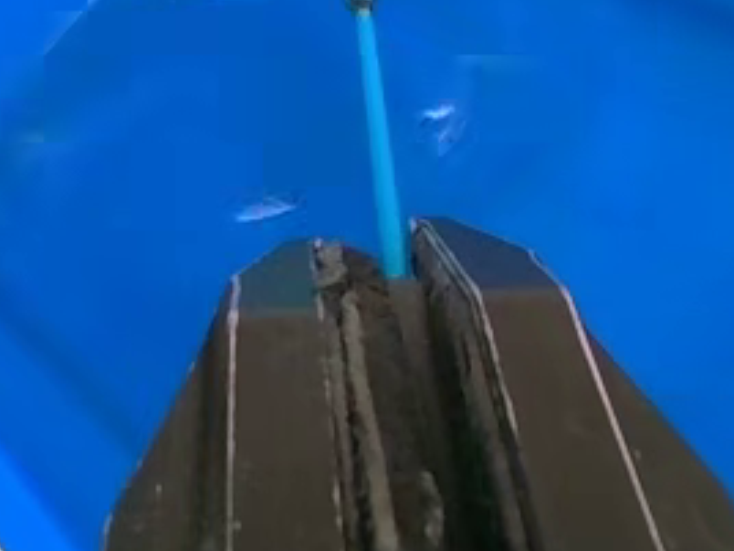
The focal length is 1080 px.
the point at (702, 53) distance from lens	9.4 inches
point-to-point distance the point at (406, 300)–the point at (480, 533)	0.8 inches
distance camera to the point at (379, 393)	2.8 inches
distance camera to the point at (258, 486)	2.4 inches
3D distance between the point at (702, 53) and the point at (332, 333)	7.4 inches
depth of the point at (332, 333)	2.9 inches
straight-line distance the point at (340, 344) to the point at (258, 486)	0.6 inches
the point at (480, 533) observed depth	2.5 inches
